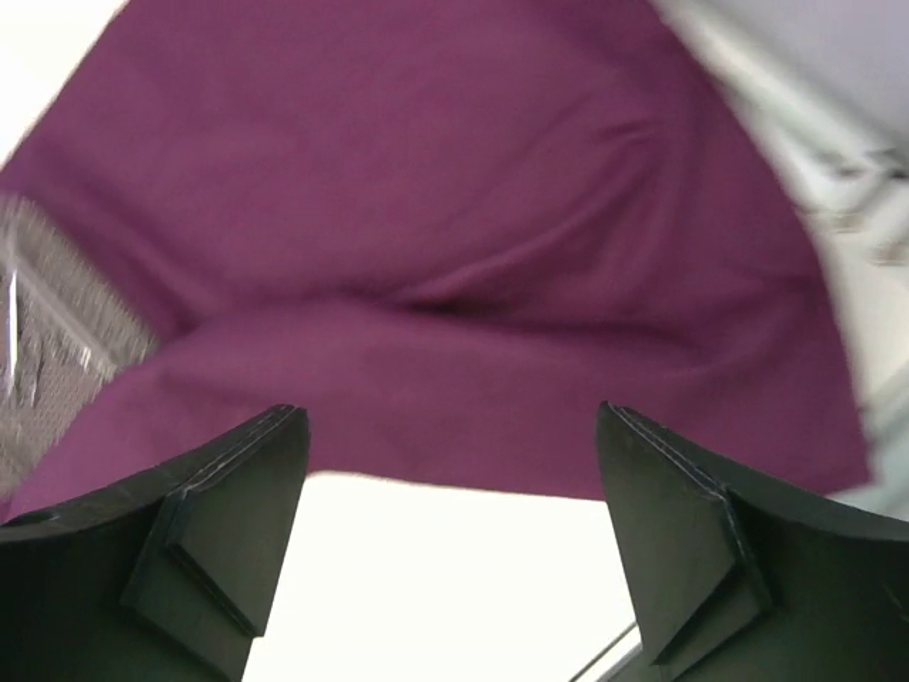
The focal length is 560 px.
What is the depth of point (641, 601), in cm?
11.5
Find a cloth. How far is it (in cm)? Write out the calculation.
Location: (441, 226)
Edges: (87, 256), (807, 238)
Apparent size = sqrt((807 - 87)^2 + (256 - 238)^2) = 720 px
Physical size: about 49.1 cm
Depth = focal length * physical size / apparent size = 560 * 49.1 / 720 = 38.2 cm
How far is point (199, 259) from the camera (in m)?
0.403
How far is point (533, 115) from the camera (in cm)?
33.4
